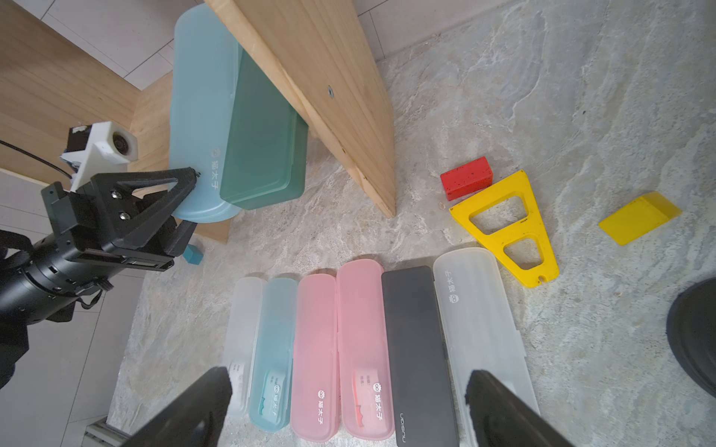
[request] Interpolating halfway from the small yellow block at (625, 228) toward the red block at (468, 179), is the new point to the left or right of where you started?
[reply] left
[request] If arms enter from the left and right edges of the photo and the nearer arm always does the grasp, should the right arm take the small yellow block at (625, 228)?
[reply] yes
